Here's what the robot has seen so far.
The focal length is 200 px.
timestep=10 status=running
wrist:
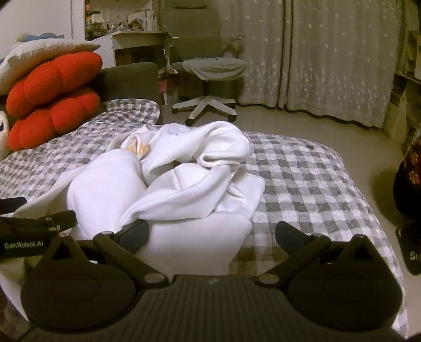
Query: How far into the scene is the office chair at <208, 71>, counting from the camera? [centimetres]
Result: 112.7 cm
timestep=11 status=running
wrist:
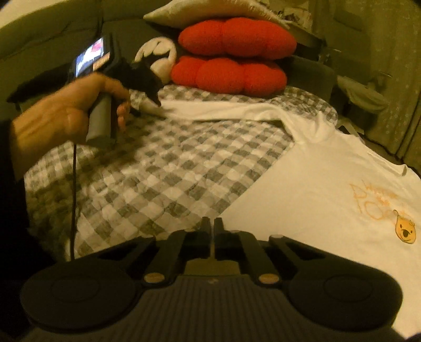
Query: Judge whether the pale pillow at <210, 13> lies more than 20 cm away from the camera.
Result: yes
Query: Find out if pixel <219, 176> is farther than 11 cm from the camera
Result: yes
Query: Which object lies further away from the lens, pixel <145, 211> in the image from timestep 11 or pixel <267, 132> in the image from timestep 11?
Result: pixel <267, 132> in the image from timestep 11
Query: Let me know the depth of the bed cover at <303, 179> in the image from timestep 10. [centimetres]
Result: 25.6 cm
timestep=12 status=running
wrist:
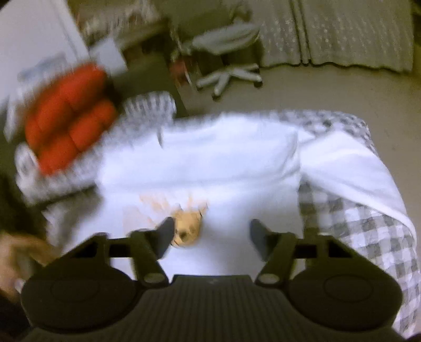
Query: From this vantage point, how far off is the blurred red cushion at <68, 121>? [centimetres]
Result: 46.0 cm
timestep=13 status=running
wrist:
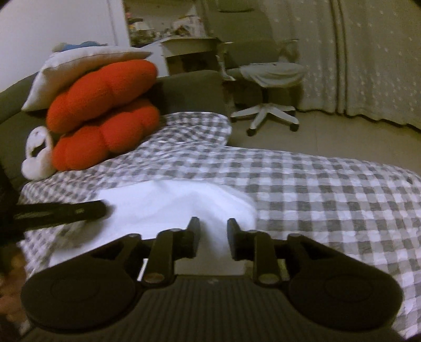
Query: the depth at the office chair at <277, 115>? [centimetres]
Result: 129.7 cm
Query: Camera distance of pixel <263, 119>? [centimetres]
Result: 143.5 cm
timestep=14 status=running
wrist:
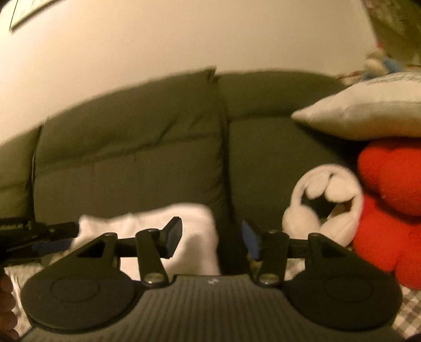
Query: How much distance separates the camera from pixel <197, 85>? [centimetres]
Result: 44.6 cm
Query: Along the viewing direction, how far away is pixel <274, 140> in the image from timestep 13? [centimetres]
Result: 119.3 cm
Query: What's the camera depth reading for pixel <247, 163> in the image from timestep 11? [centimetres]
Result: 24.1 cm
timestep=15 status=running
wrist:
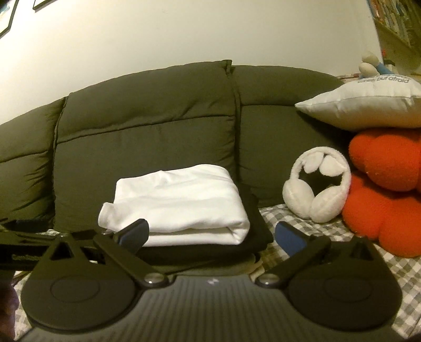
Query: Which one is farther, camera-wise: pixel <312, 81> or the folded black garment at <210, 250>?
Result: pixel <312, 81>
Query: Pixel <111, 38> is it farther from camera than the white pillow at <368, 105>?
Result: yes
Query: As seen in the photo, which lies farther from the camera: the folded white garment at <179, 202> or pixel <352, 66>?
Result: pixel <352, 66>
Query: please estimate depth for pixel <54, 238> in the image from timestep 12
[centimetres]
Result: 30.4 cm
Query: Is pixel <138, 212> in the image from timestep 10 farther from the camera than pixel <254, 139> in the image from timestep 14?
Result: no
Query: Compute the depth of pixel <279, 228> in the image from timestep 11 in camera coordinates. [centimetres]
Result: 17.1 cm
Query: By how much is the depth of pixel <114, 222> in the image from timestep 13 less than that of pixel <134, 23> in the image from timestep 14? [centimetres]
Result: 32.7 cm
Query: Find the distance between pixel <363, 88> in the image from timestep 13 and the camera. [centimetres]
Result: 111.2 cm
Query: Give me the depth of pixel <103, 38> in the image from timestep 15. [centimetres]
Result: 55.3 cm
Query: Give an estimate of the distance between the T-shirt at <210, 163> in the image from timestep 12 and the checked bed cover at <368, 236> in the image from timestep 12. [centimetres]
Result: 23.1 cm
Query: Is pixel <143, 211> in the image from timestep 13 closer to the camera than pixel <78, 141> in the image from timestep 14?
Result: yes
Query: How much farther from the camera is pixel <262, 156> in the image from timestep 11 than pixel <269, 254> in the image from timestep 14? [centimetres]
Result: 18.4 cm
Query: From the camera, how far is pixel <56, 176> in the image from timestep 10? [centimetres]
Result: 25.7 cm
